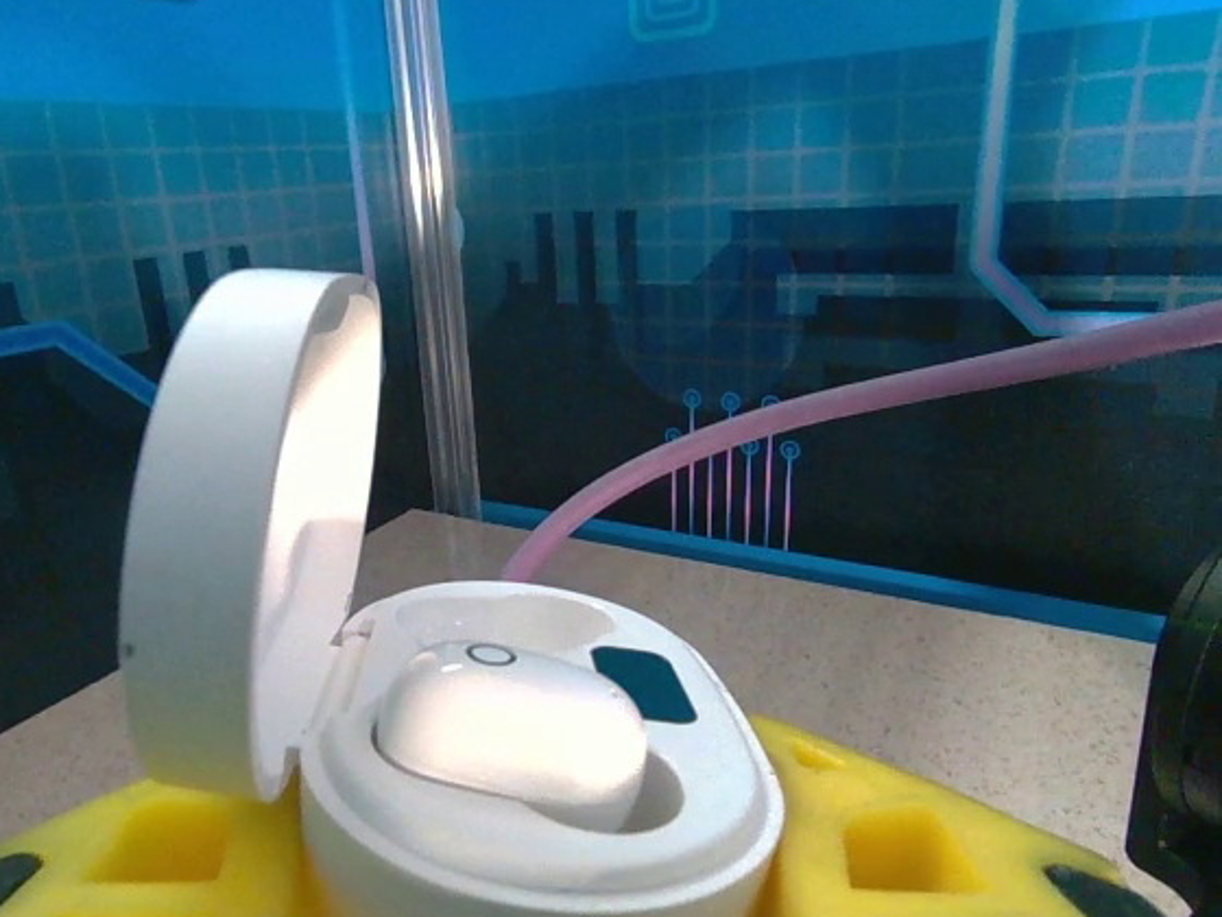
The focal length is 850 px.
> If the image were wrongly displayed as its mirror image, which way would one look from the hinged lid to find the seated earbud at 540,732, right or left?
left
> Which of the hinged lid or the seated earbud at 540,732 would a wiper moving upward from the image's bottom border reach sooner?
the seated earbud
> Were the seated earbud at 540,732 and the hinged lid swapped, would the camera then see the seated earbud at 540,732 to the left or right of the hinged lid?
left
> In a Cartesian frame with y pointing up over the image, would subtracting the y of the seated earbud at 540,732 from the y of the hinged lid give a positive or negative number?
positive
